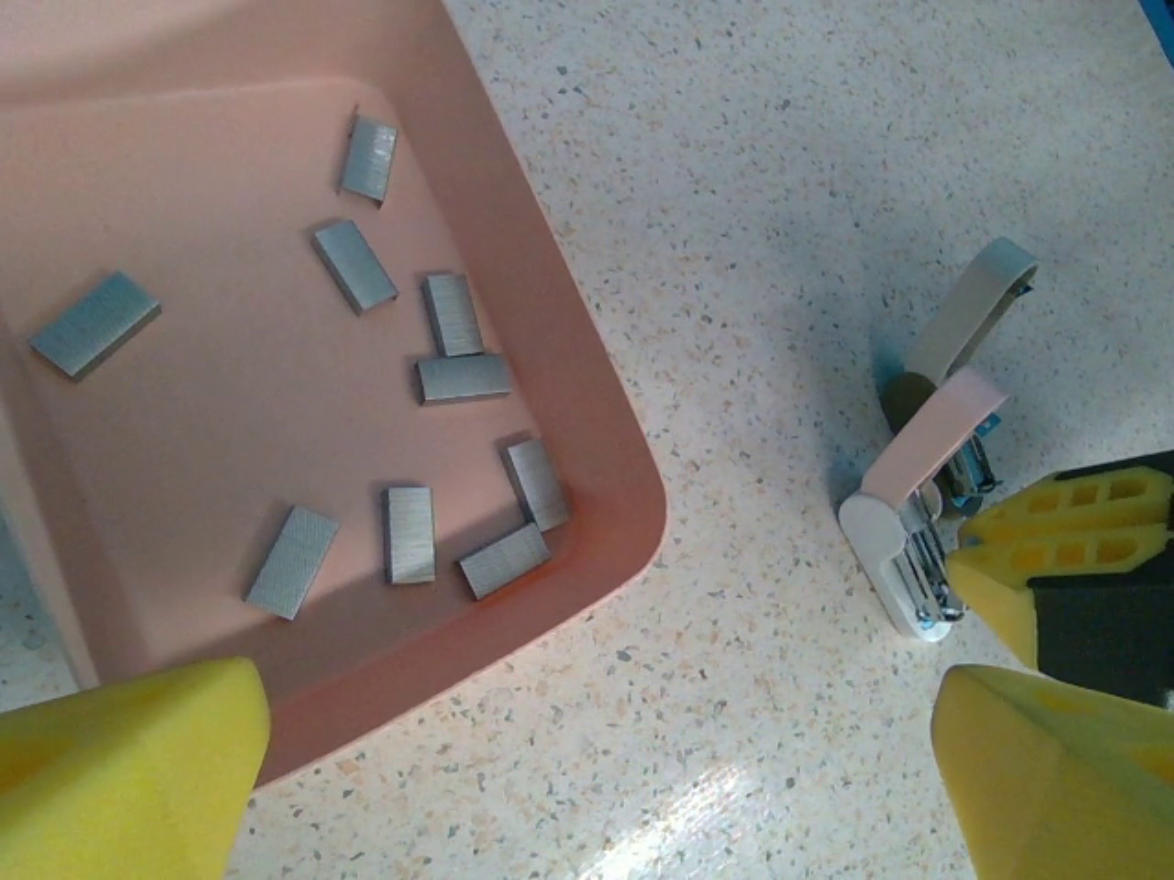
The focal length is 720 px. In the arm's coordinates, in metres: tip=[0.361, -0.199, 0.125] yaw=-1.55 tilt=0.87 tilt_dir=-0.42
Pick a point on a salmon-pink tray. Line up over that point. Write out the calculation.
Salmon-pink tray: at (613, 448)
Spot straight below the gripper: (449, 681)
Offset right in the image ≈ 0.043 m
Offset up in the image ≈ 0.060 m
Image right, in the arm's axes = (cos(yaw), sin(yaw)) = (cos(-1.55), sin(-1.55)) = (0.021, -1.000)
Image up, in the arm's axes = (-sin(yaw), cos(yaw)) = (1.000, 0.021)
Move = offset right × image right + offset up × image up = 0.043 × (0.021, -1.000) + 0.060 × (1.000, 0.021) = (0.061, -0.042) m
Goal = tip + move = (0.361, -0.199) + (0.061, -0.042) = (0.422, -0.241) m
Distance to move = √(0.061² + (-0.042)²) = 0.074 m
Already lined up (within 0.02 m)? 0.074 ≥ 0.02, so no
